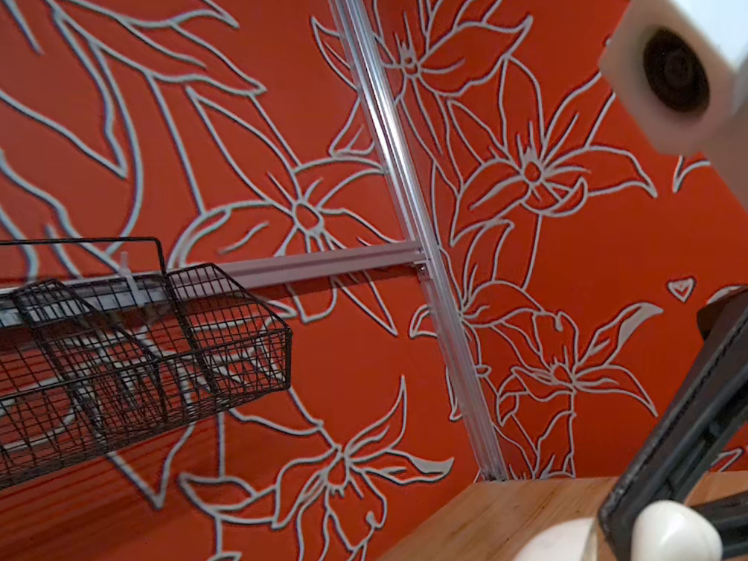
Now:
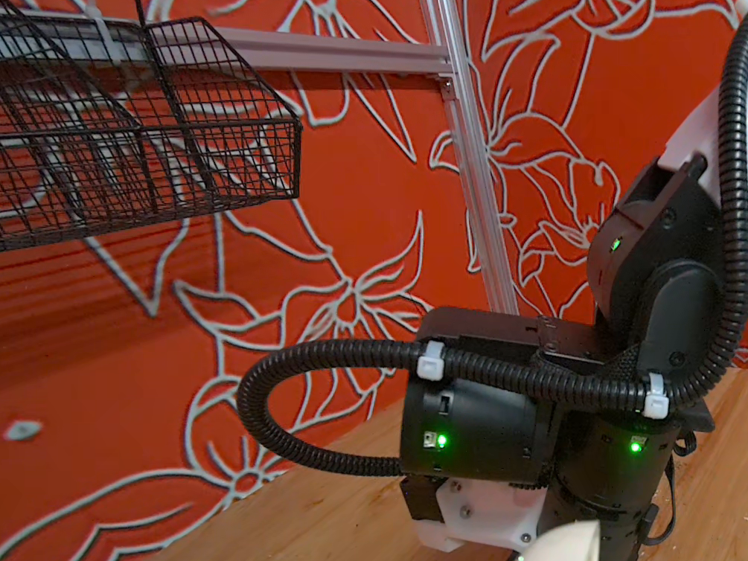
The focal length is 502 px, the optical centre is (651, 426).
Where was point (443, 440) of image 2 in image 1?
moved
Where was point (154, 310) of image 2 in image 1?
[160, 503]
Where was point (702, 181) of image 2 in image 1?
moved
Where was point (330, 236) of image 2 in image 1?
[321, 411]
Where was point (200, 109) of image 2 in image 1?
[207, 328]
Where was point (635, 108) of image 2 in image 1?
[581, 266]
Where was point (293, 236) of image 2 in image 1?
[287, 417]
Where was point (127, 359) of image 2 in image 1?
[133, 551]
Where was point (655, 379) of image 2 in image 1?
moved
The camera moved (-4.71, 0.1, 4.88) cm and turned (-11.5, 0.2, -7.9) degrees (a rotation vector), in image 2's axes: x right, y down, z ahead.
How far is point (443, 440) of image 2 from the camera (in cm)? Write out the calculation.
Same point in image 1: it moved, so can't triangulate
Depth by eye ≈ 21.9 cm
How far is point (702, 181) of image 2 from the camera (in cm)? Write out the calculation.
Same point in image 1: it moved, so can't triangulate
Depth by eye ≈ 20.4 cm
